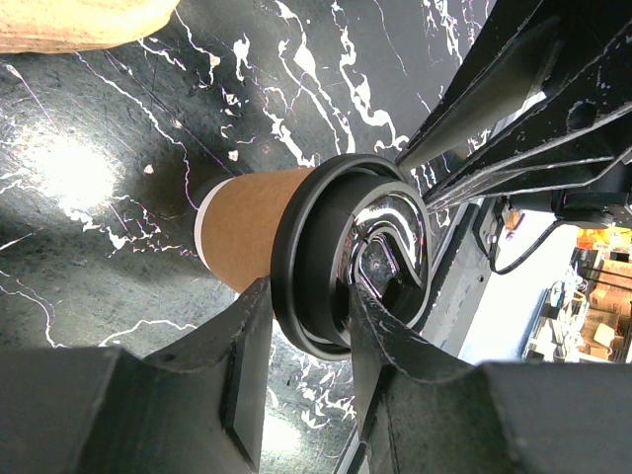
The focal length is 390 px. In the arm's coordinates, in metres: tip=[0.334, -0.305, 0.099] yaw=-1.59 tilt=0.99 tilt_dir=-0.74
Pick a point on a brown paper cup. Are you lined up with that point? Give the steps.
Brown paper cup: pixel (238, 217)
Spot straight below the gripper: (312, 290)
Offset right in the image: about -0.004 m
Offset up in the image: about 0.024 m
Image right, in the arm's axes = (cos(yaw), sin(yaw)) = (cos(-1.59), sin(-1.59)) = (-0.019, -1.000)
Image up, in the arm's axes = (-sin(yaw), cos(yaw)) = (1.000, -0.019)
Move = offset right * image right + offset up * image up = -0.004 * (-0.019, -1.000) + 0.024 * (1.000, -0.019) = (0.024, 0.004) m
Target = tip + move = (0.334, -0.305) + (0.024, 0.004) = (0.358, -0.301) m
Distance to move = sqrt(0.024^2 + 0.004^2) = 0.024 m
Lined up (within 0.02 m)? 0.024 >= 0.02, so no
